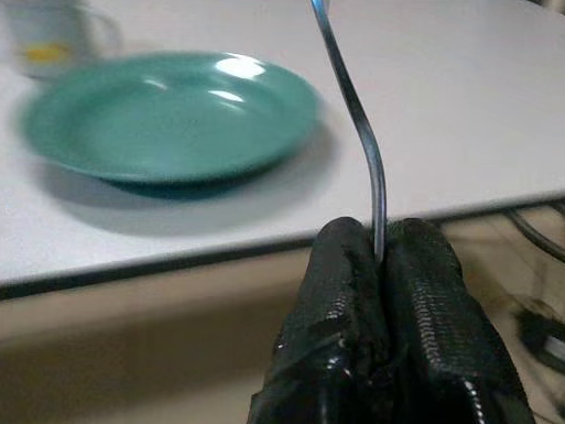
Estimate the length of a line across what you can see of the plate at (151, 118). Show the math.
True size: about 21.4 cm
Endpoints: (22, 118), (316, 118)
Size in the image = 316 - 22 = 294 px
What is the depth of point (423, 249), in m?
0.078
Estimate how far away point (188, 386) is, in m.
0.877
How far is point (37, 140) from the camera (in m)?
0.309
